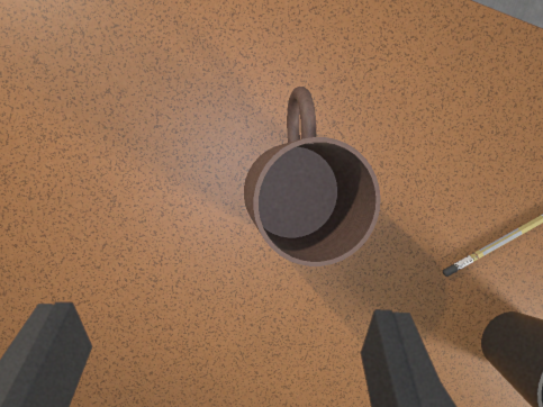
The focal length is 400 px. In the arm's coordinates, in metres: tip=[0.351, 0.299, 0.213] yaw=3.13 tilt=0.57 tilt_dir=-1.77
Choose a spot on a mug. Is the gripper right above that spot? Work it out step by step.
Mug: pixel (311, 192)
Going straight down, the gripper lands at: (218, 221)
Gap right in the picture ≈ 0.078 m
Gap up in the picture ≈ 0.026 m
Picture right, in the arm's axes = (cos(yaw), sin(yaw)) = (cos(3.13), sin(3.13)) = (-1.000, 0.012)
Picture up, in the arm's axes = (-sin(yaw), cos(yaw)) = (-0.012, -1.000)
Move = gap right × picture right + gap up × picture up = 0.078 × (-1.000, 0.012) + 0.026 × (-0.012, -1.000) = (-0.078, -0.025) m
Goal = tip + move = (0.351, 0.299) + (-0.078, -0.025) = (0.273, 0.274) m
Distance to move = √((-0.078)² + (-0.025)²) = 0.082 m
Lined up (within 0.02 m)? 0.082 ≥ 0.02, so no
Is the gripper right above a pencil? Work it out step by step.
Pencil: pixel (498, 243)
Going straight down, the gripper lands at: (218, 221)
Gap right in the picture ≈ 0.250 m
Gap up in the picture ≈ -0.016 m
Picture right, in the arm's axes = (cos(yaw), sin(yaw)) = (cos(3.13), sin(3.13)) = (-1.000, 0.012)
Picture up, in the arm's axes = (-sin(yaw), cos(yaw)) = (-0.012, -1.000)
Move = gap right × picture right + gap up × picture up = 0.250 × (-1.000, 0.012) + (-0.016) × (-0.012, -1.000) = (-0.250, 0.019) m
Goal = tip + move = (0.351, 0.299) + (-0.250, 0.019) = (0.101, 0.318) m
Distance to move = √((-0.250)² + 0.019²) = 0.251 m
Lined up (within 0.02 m)? 0.251 ≥ 0.02, so no
